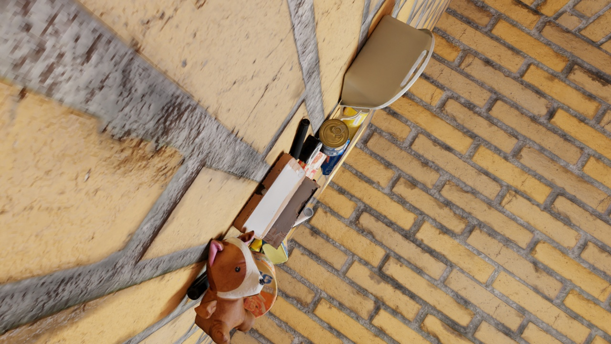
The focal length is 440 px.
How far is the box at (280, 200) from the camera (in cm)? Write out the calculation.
Edges: (294, 158), (242, 232)
Physical size ≈ 19.8 cm
Apparent size = √((294 - 242)² + (232 - 158)²) = 90 px
Distance from the camera = focal length × physical size / apparent size = 440 × 19.8 / 90 = 96.8 cm
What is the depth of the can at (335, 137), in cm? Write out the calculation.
Edges: (333, 118), (333, 156)
Physical size ≈ 9.8 cm
Apparent size = 156 - 118 = 38 px
Distance from the camera = focal length × physical size / apparent size = 440 × 9.8 / 38 = 113.5 cm
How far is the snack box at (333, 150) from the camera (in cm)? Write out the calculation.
Edges: (325, 120), (328, 175)
Physical size ≈ 15.9 cm
Apparent size = √((328 - 325)² + (175 - 120)²) = 55 px
Distance from the camera = focal length × physical size / apparent size = 440 × 15.9 / 55 = 127.2 cm
